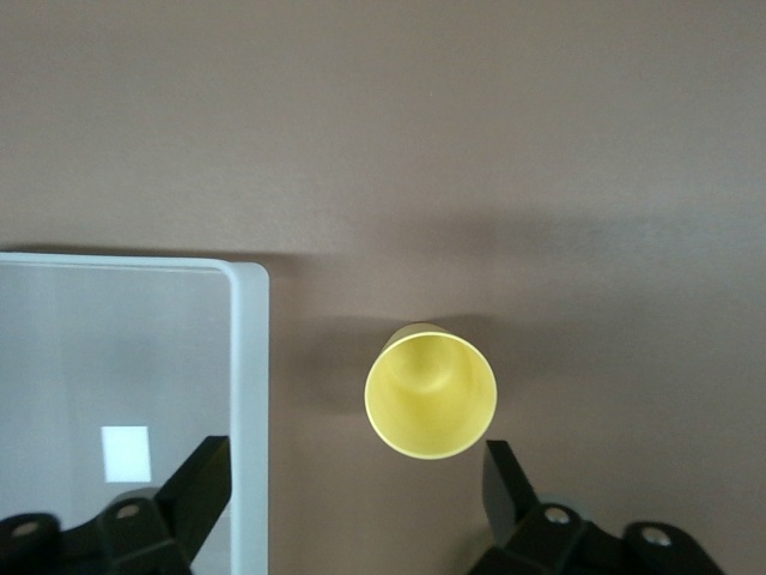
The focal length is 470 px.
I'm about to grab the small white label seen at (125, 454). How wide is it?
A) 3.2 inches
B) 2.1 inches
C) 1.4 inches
C)

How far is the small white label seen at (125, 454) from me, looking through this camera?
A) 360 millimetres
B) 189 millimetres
A)

